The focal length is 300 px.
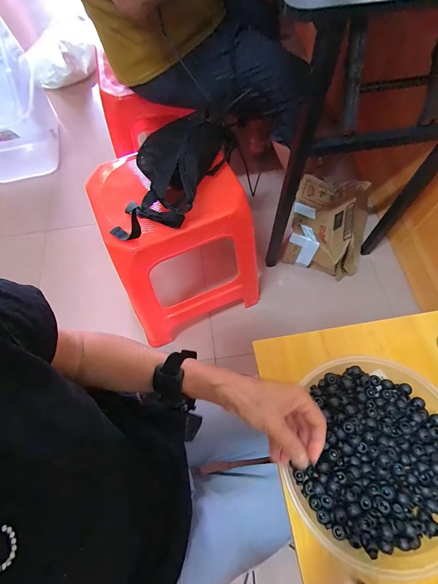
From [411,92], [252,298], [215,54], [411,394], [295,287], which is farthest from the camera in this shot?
[295,287]

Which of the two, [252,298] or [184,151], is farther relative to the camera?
[252,298]

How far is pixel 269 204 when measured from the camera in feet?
3.565

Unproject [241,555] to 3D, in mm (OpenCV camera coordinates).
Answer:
(30, 360, 408)

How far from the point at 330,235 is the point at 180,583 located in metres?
0.907

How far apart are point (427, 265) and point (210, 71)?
82.3 centimetres

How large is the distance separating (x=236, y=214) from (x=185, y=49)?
1.264 feet

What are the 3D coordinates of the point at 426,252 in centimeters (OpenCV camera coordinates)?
(64.1, -12.2, 92.5)

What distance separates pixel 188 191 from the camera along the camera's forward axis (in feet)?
2.043

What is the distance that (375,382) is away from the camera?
41.6 cm

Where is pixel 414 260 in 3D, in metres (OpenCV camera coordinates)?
(0.646, -0.105, 0.989)

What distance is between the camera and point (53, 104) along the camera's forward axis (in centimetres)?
120.0

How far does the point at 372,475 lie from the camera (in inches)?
14.48

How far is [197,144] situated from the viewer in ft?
1.920

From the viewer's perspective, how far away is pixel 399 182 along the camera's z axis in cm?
104.8

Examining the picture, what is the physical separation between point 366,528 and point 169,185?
602 mm

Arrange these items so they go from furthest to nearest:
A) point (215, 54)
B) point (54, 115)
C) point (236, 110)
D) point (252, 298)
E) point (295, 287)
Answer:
point (54, 115) > point (295, 287) > point (252, 298) > point (236, 110) > point (215, 54)

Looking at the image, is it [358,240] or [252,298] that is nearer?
[252,298]

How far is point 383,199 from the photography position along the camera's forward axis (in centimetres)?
112.3

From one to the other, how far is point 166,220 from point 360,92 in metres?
0.446

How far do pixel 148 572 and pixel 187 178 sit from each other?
0.610 metres

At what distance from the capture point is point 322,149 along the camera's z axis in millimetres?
626

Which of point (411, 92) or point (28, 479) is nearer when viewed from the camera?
point (28, 479)
